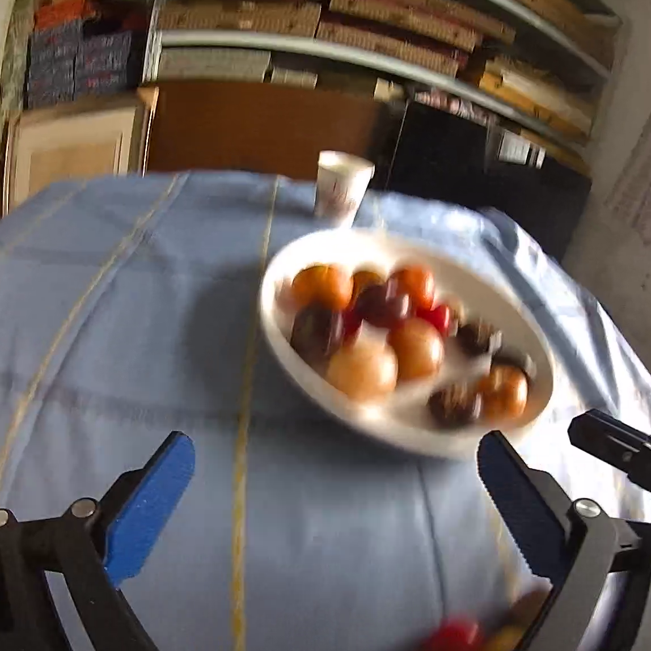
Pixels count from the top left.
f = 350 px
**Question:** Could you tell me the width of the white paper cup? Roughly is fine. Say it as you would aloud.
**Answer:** Sixty-four millimetres

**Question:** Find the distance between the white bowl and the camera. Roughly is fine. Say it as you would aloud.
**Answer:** One hundred eighty-three millimetres

